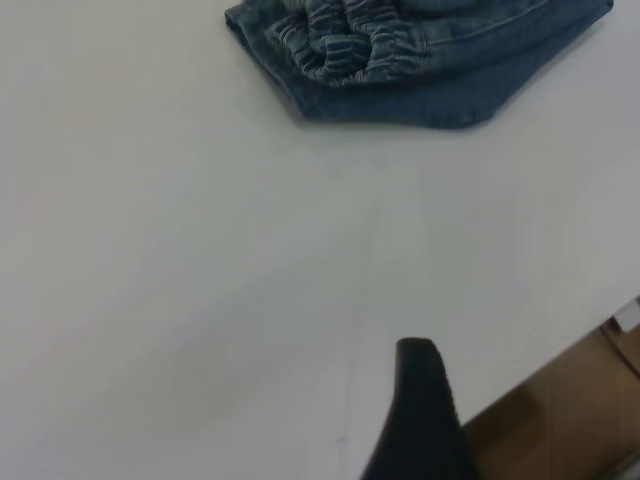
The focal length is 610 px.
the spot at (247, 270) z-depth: 44.5 centimeters
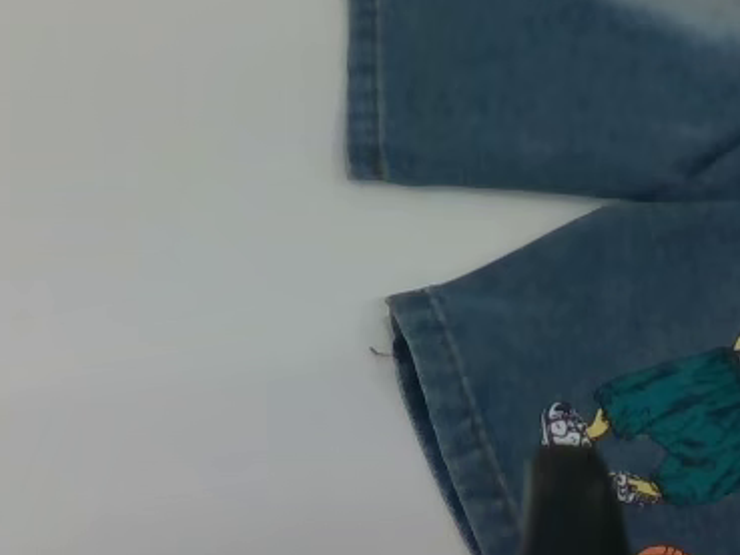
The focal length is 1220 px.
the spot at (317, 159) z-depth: 56.2 centimeters
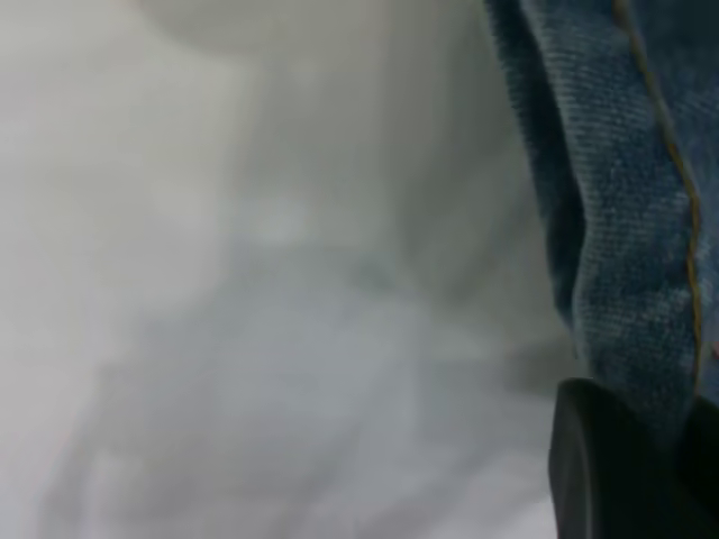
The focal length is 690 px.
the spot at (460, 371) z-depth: 14.4 centimeters
